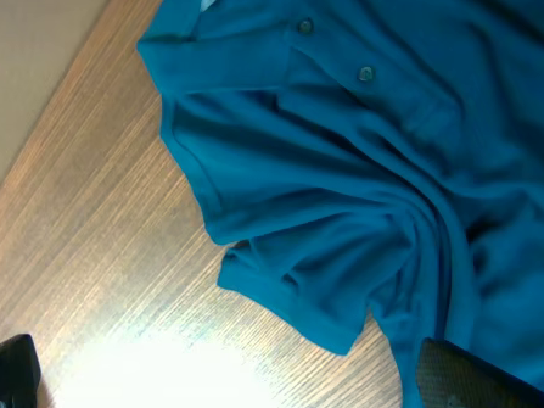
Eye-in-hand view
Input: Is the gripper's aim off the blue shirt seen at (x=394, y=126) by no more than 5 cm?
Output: Nope.
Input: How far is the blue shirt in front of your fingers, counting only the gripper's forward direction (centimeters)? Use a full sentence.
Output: Projected onto the approach axis, the distance from the fingertips to the blue shirt comes to 20.8 cm.
